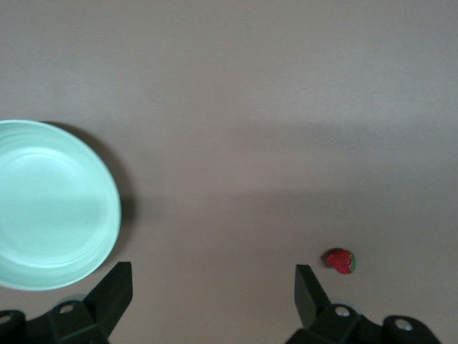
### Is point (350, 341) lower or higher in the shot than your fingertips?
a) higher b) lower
b

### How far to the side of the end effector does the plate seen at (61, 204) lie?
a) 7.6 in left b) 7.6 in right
a

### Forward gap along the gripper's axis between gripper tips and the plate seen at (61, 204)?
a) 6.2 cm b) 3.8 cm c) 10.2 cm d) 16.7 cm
d

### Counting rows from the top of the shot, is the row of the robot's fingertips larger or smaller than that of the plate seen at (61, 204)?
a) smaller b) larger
b

